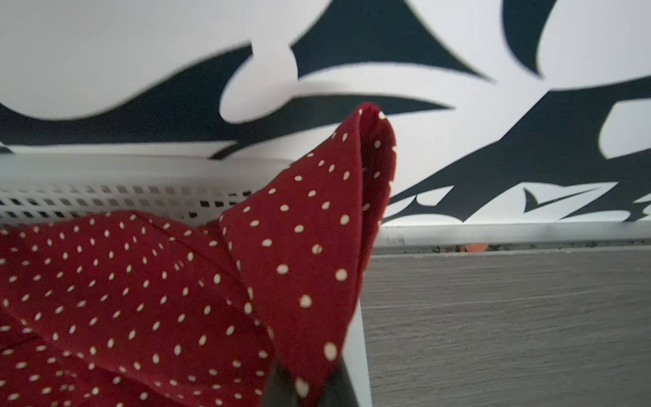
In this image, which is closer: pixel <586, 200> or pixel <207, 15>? pixel <207, 15>
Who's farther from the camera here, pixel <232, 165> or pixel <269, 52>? pixel <232, 165>
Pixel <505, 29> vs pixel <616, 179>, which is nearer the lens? pixel <505, 29>
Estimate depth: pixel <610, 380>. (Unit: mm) 301 millimetres
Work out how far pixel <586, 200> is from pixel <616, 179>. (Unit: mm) 41 millimetres
